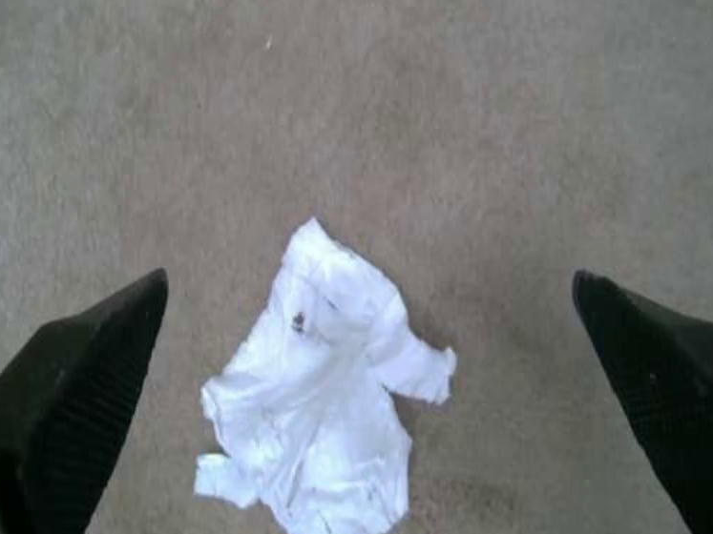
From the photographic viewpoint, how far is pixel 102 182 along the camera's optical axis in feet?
0.768

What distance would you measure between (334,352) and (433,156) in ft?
0.303

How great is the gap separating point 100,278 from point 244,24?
5.01 inches

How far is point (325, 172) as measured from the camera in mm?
242

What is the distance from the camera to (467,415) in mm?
237

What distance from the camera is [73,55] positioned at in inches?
9.70

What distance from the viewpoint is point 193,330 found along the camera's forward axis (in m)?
0.231

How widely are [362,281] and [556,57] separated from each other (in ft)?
0.463

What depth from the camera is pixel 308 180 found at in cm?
24.0

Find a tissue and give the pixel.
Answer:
[325,402]

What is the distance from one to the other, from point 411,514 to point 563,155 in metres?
0.160

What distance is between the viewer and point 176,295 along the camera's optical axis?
232mm

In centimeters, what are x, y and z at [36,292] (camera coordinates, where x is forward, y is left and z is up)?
(22.8, 16.4, -1.0)

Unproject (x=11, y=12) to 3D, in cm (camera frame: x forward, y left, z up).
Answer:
(25.2, 19.5, 10.8)

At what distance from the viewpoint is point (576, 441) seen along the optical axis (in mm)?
239
